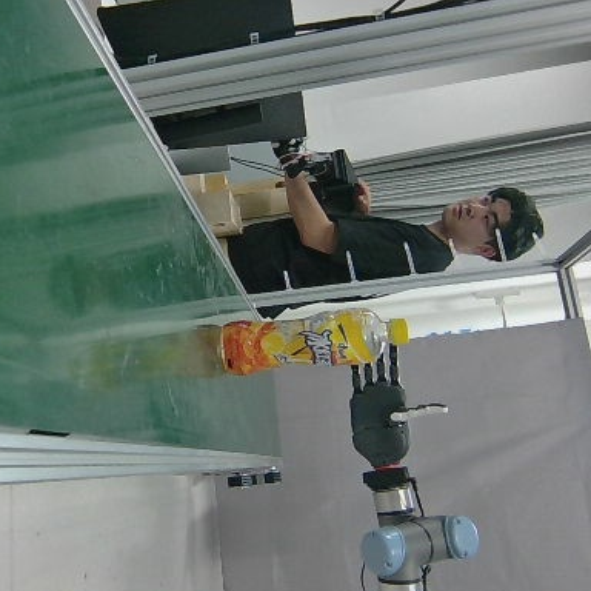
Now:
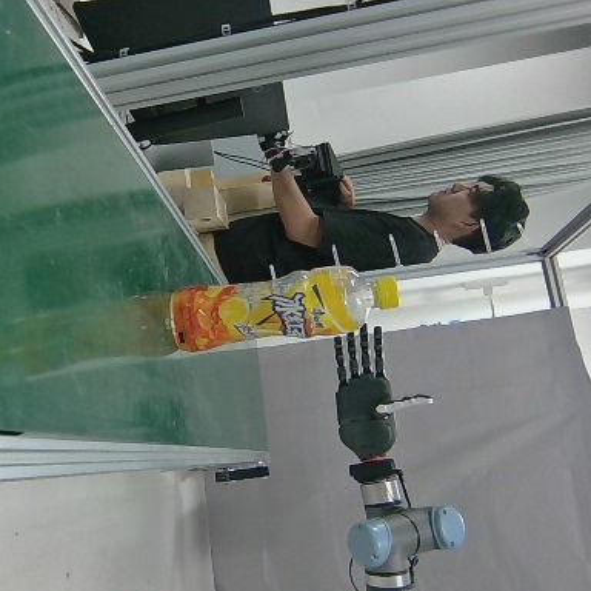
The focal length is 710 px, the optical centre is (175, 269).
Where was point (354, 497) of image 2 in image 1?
[367, 505]
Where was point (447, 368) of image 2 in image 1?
[460, 377]
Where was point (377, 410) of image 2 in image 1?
[392, 417]
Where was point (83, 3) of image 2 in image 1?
[106, 9]
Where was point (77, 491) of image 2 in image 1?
[95, 493]
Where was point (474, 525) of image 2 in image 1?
[487, 535]
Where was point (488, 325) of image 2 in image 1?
[501, 335]
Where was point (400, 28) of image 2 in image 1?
[429, 38]
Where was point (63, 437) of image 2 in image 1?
[104, 440]
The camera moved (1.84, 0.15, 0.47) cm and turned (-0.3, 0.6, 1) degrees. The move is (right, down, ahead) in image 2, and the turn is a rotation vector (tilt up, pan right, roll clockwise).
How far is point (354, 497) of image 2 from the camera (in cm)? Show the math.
Match in image 1: (367, 505)
Lens distortion: small
Without the rotation = (367, 505) rotated by (0.3, -0.6, -1) degrees = (363, 497)
Parallax in x = 363 - 354 = 9 px, too small to triangulate
Depth ≈ 170.2 cm
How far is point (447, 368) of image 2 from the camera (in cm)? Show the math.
Match in image 1: (460, 377)
Lens distortion: small
Without the rotation = (460, 377) rotated by (0.3, -0.6, -1) degrees = (453, 368)
Parallax in x = 453 - 447 = 6 px, too small to triangulate
Depth ≈ 173.3 cm
